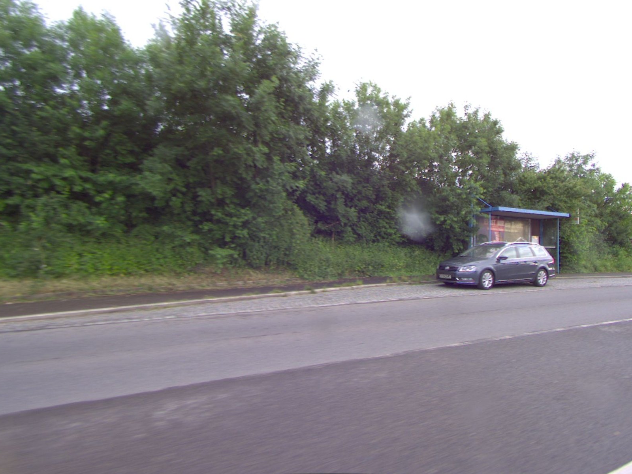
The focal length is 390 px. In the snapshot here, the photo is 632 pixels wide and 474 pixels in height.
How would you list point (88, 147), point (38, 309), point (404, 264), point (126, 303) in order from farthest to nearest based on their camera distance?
point (404, 264) → point (88, 147) → point (126, 303) → point (38, 309)

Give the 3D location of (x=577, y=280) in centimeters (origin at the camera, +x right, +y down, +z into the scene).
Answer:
(946, 152, 1364)

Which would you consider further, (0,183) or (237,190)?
(237,190)

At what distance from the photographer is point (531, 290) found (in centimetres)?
1069

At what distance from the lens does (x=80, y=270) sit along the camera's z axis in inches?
402

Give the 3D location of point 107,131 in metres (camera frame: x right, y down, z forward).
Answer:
(-6.07, -2.97, 11.67)

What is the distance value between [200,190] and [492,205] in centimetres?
1196

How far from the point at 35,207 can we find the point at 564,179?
21.5 metres

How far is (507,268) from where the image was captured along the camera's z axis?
1259cm

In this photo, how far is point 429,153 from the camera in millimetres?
16671

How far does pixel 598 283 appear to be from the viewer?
1256cm

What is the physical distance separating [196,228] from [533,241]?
1637 cm

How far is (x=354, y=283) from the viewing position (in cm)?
1190

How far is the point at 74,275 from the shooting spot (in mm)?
9958

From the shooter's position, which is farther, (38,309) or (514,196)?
(514,196)

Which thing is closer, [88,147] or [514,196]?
[88,147]

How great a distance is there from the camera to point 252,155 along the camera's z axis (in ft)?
39.7

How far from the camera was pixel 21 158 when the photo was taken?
1020cm

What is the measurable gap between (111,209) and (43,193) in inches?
62.1

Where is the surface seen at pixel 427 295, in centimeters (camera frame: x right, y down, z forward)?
(277, 139, 949)

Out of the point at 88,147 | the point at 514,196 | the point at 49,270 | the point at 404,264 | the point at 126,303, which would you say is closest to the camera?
the point at 126,303

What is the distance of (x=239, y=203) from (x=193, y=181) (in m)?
1.67

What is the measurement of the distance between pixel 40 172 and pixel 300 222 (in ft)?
24.2
